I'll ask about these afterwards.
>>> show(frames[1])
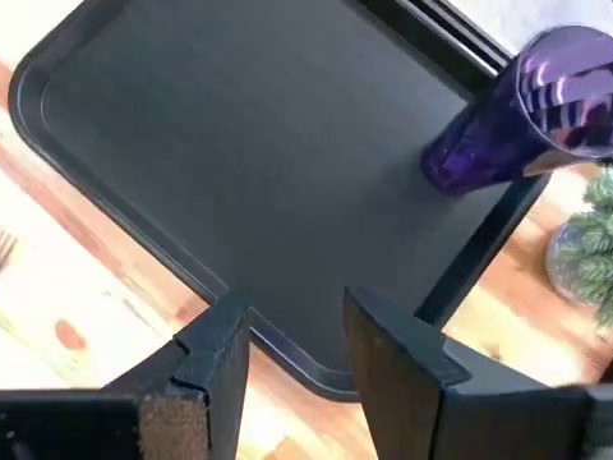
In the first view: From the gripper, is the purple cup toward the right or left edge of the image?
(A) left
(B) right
B
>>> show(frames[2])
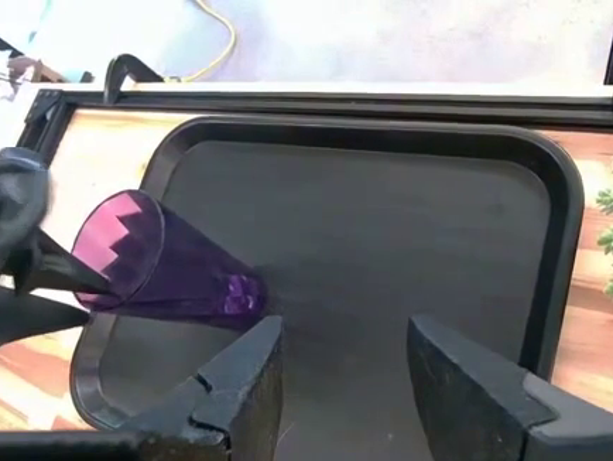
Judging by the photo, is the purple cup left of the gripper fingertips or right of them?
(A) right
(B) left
B
